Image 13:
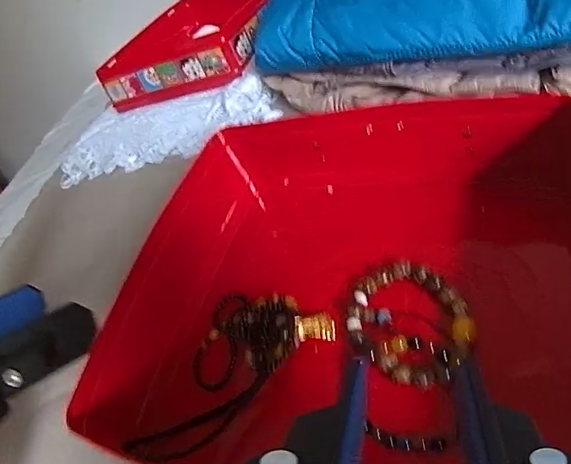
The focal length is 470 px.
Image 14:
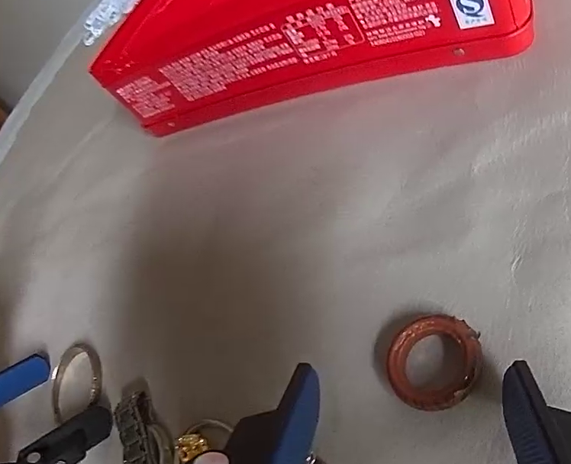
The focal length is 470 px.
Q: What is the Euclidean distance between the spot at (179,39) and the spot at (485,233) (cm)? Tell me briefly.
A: Looks like 17.6 centimetres.
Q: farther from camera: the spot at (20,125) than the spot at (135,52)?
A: yes
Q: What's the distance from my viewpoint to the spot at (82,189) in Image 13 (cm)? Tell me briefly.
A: 55.3 centimetres, roughly.
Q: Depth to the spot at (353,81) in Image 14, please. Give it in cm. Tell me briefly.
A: I'd say 22.0 centimetres.
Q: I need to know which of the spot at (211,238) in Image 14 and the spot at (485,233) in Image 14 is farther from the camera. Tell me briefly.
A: That's the spot at (211,238) in Image 14.
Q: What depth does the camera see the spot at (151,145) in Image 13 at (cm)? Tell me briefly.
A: About 49.9 centimetres.
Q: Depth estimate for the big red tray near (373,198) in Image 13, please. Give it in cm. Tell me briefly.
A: About 32.2 centimetres from the camera.
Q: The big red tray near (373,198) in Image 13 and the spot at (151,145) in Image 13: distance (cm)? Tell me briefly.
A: It comes to 28.5 centimetres.
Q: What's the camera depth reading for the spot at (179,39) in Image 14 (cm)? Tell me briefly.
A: Somewhere near 22.3 centimetres.
